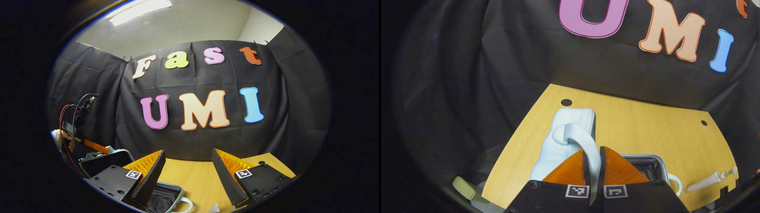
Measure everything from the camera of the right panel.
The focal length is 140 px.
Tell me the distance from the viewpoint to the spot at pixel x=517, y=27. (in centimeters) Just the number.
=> 52.2
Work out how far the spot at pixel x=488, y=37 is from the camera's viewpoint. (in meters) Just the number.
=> 0.539
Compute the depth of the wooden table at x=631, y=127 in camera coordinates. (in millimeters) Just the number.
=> 549
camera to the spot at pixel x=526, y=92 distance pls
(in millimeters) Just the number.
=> 812
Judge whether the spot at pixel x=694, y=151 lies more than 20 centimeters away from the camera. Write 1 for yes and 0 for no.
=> 1
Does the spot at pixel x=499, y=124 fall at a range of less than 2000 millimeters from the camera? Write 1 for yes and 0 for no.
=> 1
